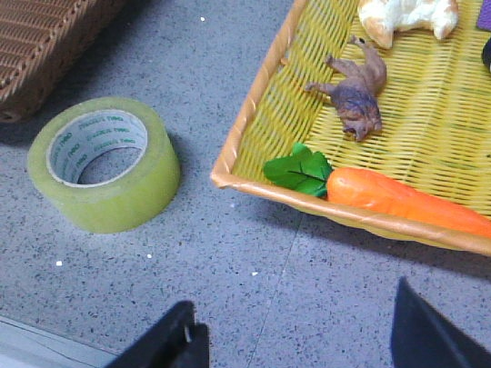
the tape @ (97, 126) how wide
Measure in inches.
4.1 in
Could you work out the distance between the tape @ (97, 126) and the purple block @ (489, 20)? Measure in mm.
395 mm
